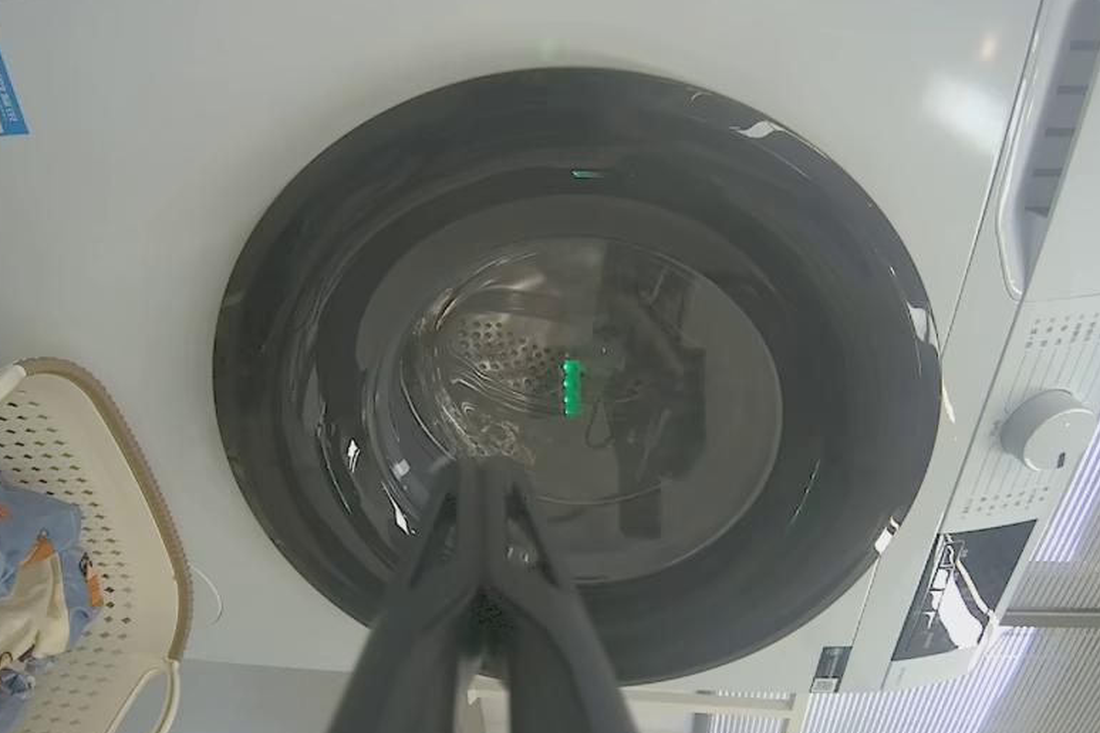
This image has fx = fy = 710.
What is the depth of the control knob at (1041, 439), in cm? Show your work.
True span ≈ 5.3 cm
Endpoints: (1023, 464), (1075, 395)
Apparent span = √((1075 - 1023)² + (464 - 395)²) = 86 px
Distance from the camera = focal length · true span / apparent span = 710 · 5.3 / 86 = 43.8 cm
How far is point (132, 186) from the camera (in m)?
0.414
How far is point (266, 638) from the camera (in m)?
0.633
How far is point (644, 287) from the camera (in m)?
0.435
